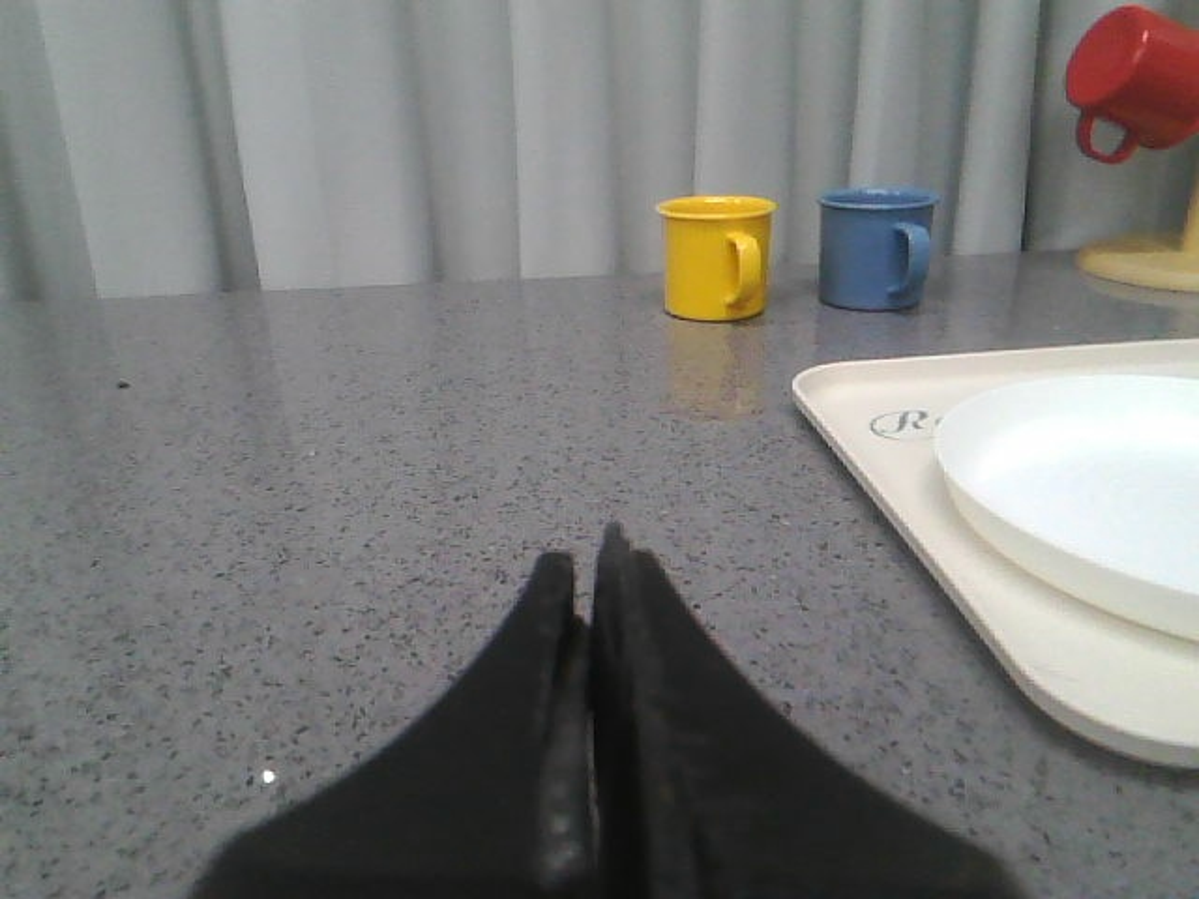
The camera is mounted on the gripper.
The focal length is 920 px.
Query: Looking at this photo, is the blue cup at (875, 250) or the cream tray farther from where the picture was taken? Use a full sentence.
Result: Seen from the camera, of the blue cup at (875, 250) and the cream tray the further one is the blue cup.
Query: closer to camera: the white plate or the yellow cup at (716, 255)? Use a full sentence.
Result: In the comparison between the white plate and the yellow cup at (716, 255), the closer to the camera is the white plate.
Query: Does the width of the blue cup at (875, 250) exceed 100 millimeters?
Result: no
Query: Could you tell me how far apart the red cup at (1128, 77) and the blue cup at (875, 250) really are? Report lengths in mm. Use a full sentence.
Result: A string stretched from the red cup at (1128, 77) to the blue cup at (875, 250) would measure 192 millimeters.
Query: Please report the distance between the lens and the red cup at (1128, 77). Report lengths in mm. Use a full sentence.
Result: The distance from the camera to the red cup at (1128, 77) comes out to 584 millimeters.
